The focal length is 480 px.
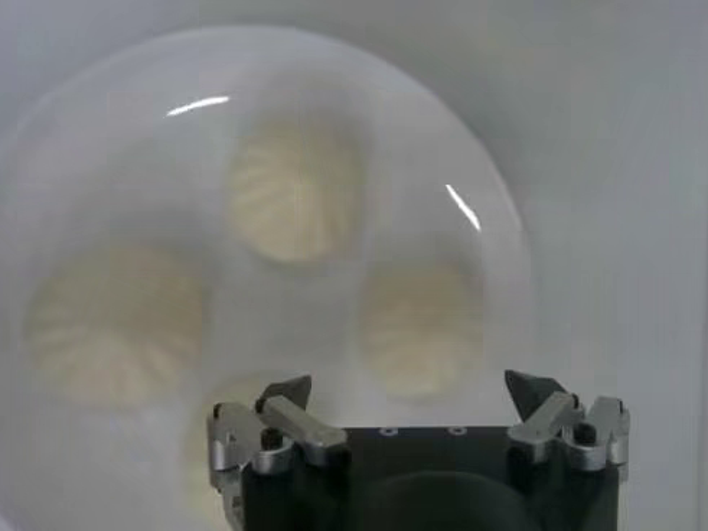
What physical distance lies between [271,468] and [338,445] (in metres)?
0.021

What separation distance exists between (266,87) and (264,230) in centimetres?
7.9

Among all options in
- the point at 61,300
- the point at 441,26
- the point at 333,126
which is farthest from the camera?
the point at 441,26

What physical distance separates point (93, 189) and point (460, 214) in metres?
0.206

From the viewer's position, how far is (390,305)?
0.975 feet

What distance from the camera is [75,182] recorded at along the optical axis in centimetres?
24.8

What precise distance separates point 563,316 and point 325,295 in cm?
17.6

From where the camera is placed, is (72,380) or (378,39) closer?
(72,380)

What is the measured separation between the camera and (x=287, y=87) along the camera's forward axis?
0.272m

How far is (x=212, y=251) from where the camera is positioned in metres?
0.273

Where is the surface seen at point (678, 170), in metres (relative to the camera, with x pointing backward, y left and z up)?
(-0.365, -0.262, 0.076)

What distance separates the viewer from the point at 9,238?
238mm

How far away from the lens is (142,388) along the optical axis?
26.3 centimetres

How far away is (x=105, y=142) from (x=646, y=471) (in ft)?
1.434

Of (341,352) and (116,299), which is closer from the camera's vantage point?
(116,299)

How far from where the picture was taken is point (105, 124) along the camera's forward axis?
25.1 cm

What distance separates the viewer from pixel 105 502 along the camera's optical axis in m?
0.256

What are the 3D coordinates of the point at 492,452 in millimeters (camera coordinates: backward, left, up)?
(-151, -45, -61)

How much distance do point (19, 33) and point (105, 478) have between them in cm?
23.3

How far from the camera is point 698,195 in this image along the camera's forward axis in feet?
1.214

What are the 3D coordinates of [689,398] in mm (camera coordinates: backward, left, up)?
(-371, -278, -111)

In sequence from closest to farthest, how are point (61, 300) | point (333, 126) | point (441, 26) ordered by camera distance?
point (61, 300)
point (333, 126)
point (441, 26)
